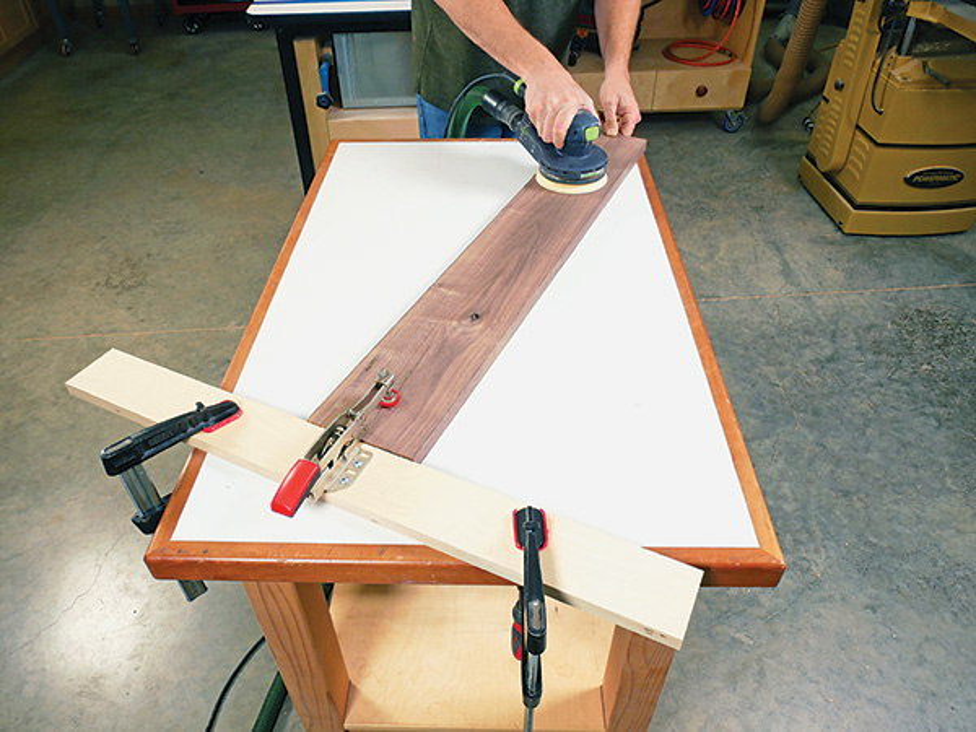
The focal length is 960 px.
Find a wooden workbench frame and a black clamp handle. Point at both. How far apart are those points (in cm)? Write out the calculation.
Wooden workbench frame: at (425, 557), depth ≈ 104.5 cm
Black clamp handle: at (531, 604), depth ≈ 92.5 cm
Offset in the image plane ≈ 11.2 cm
Depth offset = 104.5 − 92.5 = 12.0 cm
Distance = √(offset in the image plane² + depth offset²) = √(11.2² + 12.0²) = 16.4 cm
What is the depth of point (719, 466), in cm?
114.8
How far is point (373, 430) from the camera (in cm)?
116.0
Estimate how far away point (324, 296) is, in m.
1.422
